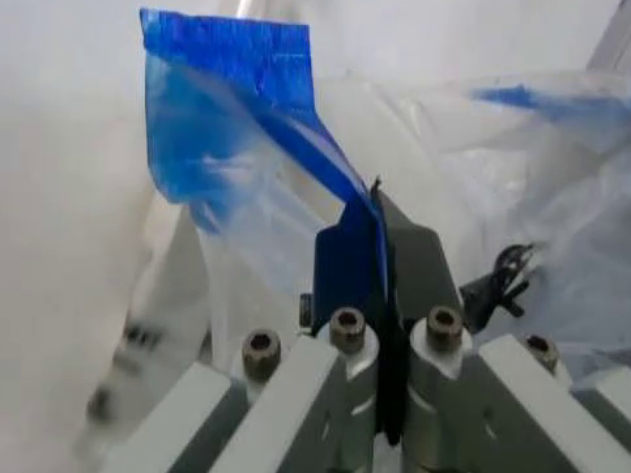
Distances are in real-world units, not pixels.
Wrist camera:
Query: Estimate the distance that separates the spot at (38, 242) and the spot at (490, 25).
Result: About 48.3 centimetres
Query: How far is the spot at (80, 379) from where the picture was taken?
Result: About 45.9 centimetres
Query: is the spot at (38, 242) closer than 80 centimetres to the camera
Result: Yes
Query: farther from camera: the spot at (490, 25) than the spot at (62, 169)?
Result: Yes
Query: What is the distance between the camera and the spot at (50, 123)?
Result: About 33.8 centimetres
Query: Has the spot at (346, 21) got more than 16 centimetres of space between it and the camera?
Result: Yes
